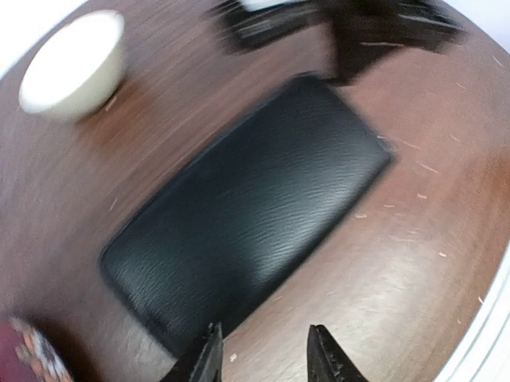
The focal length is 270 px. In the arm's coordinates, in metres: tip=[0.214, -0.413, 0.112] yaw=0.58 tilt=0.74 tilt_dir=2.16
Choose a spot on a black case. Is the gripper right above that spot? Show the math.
Black case: at (229, 228)
Where the gripper would land: (265, 312)
Error right in the picture ≈ -0.023 m
Error up in the picture ≈ 0.057 m
Picture right, in the arm's axes = (cos(yaw), sin(yaw)) = (cos(0.58), sin(0.58)) = (0.836, 0.548)
Picture up, in the arm's axes = (-sin(yaw), cos(yaw)) = (-0.548, 0.836)
Move = error right × picture right + error up × picture up = -0.023 × (0.836, 0.548) + 0.057 × (-0.548, 0.836) = (-0.050, 0.035) m
Goal = tip + move = (0.214, -0.413) + (-0.050, 0.035) = (0.164, -0.378) m
Distance to move = √((-0.050)² + 0.035²) = 0.061 m
Lined up (within 0.02 m)? 0.061 ≥ 0.02, so no
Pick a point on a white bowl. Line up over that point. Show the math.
White bowl: at (76, 71)
Where the gripper would land: (265, 312)
Error right in the picture ≈ -0.217 m
Error up in the picture ≈ 0.234 m
Picture right, in the arm's axes = (cos(yaw), sin(yaw)) = (cos(0.58), sin(0.58)) = (0.836, 0.548)
Picture up, in the arm's axes = (-sin(yaw), cos(yaw)) = (-0.548, 0.836)
Move = error right × picture right + error up × picture up = -0.217 × (0.836, 0.548) + 0.234 × (-0.548, 0.836) = (-0.310, 0.077) m
Goal = tip + move = (0.214, -0.413) + (-0.310, 0.077) = (-0.096, -0.336) m
Distance to move = √((-0.310)² + 0.077²) = 0.319 m
Lined up to begin with (within 0.02 m)? 0.319 ≥ 0.02, so no
